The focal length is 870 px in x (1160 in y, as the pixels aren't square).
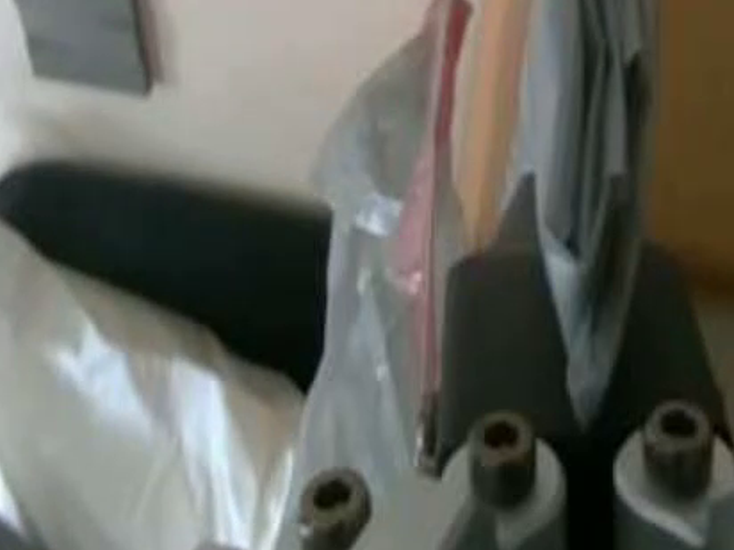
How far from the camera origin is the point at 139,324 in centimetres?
71.2

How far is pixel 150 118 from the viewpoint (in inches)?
27.43

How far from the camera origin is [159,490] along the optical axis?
68.8 centimetres

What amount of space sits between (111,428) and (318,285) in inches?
6.89

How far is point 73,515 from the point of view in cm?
70.6

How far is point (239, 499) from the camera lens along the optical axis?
0.66 m

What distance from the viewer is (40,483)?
71.1 centimetres

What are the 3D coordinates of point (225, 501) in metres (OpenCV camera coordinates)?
(-0.100, 0.121, 0.668)

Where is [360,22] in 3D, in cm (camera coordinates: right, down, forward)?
(-0.4, -13.2, 59.3)

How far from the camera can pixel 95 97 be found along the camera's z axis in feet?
2.27

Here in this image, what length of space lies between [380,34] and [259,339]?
237mm

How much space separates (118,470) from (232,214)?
17.0 centimetres

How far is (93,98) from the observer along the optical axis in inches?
27.25

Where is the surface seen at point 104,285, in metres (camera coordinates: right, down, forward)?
(-0.211, 0.004, 0.745)

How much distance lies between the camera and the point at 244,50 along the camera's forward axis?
629 mm

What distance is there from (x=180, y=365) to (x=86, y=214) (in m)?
0.14
